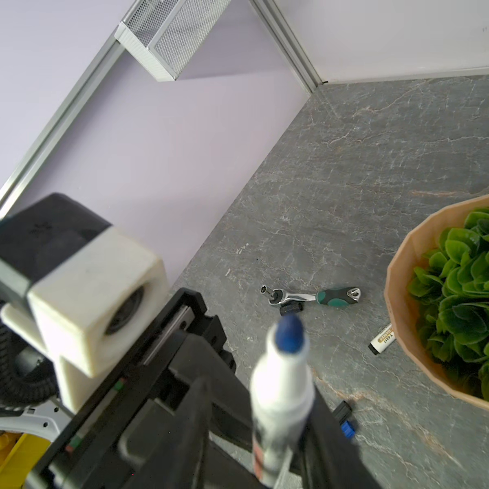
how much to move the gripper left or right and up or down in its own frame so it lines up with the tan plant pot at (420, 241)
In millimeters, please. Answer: It's 144mm to the right and 21mm down in the gripper's frame.
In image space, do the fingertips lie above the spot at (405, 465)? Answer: Yes.
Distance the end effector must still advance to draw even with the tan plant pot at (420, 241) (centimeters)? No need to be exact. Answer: Looks like 14cm.
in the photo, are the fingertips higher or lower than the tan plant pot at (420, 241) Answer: In the photo, the fingertips appear lower than the tan plant pot at (420, 241).
